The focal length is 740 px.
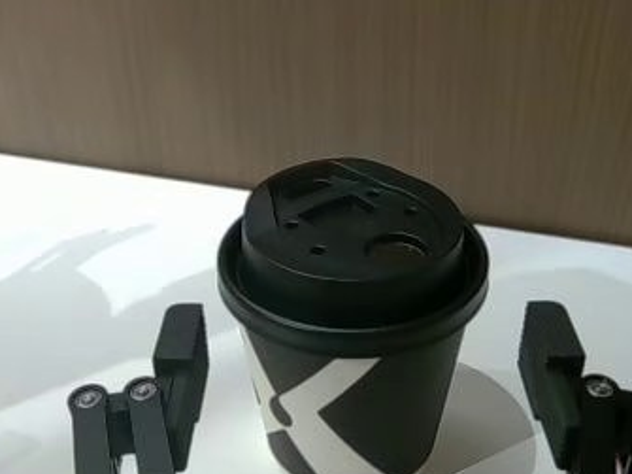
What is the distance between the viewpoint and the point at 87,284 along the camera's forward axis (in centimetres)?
39.5

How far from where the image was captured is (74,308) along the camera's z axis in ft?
1.239

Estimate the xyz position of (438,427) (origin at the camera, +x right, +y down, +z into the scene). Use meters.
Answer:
(0.046, 0.071, 0.278)

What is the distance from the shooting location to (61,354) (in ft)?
1.144

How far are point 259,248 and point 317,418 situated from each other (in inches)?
2.31

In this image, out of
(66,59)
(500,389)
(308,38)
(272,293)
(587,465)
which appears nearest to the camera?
(587,465)

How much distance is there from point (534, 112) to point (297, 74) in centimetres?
13.4

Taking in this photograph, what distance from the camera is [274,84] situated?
1.420 feet

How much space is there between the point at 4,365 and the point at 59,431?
0.179ft

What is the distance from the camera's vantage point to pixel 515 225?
1.404ft

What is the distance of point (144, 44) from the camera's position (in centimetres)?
44.8

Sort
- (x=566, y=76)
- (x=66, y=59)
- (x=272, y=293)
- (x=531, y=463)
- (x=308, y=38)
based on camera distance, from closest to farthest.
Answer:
(x=272, y=293) → (x=531, y=463) → (x=566, y=76) → (x=308, y=38) → (x=66, y=59)

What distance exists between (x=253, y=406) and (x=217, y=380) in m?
0.024

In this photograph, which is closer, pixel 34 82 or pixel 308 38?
pixel 308 38

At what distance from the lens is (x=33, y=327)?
1.198ft

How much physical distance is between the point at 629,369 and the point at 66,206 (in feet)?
1.093

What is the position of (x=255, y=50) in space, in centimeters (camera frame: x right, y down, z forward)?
(-3.5, -10.8, 42.5)

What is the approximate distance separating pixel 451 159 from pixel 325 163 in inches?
6.78

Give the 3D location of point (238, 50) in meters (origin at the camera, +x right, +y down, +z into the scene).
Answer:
(-0.045, -0.109, 0.429)

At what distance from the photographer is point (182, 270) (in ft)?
1.325

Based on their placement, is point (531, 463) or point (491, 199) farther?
point (491, 199)

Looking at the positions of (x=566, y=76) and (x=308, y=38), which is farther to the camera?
(x=308, y=38)

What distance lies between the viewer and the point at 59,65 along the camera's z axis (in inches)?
18.70
